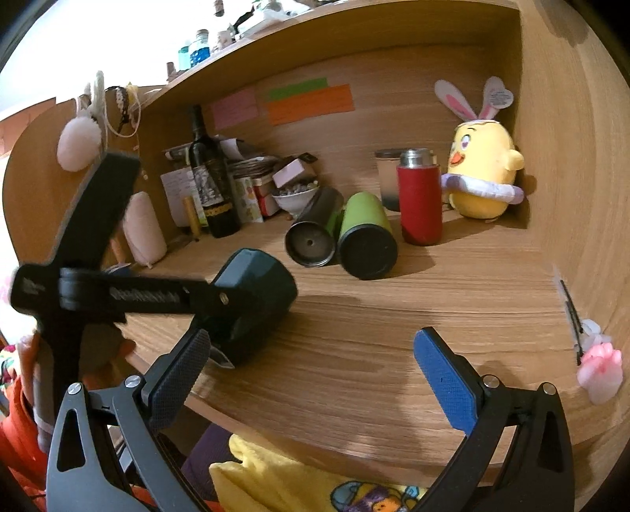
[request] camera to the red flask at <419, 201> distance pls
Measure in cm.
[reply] 28.4 centimeters
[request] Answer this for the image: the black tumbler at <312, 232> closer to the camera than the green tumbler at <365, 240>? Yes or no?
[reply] no
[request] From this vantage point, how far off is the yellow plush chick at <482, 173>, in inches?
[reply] 11.2 inches
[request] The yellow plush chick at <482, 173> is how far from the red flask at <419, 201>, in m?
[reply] 0.134 meters
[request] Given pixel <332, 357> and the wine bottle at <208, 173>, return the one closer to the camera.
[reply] pixel <332, 357>
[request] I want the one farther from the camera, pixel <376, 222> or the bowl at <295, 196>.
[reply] the bowl at <295, 196>
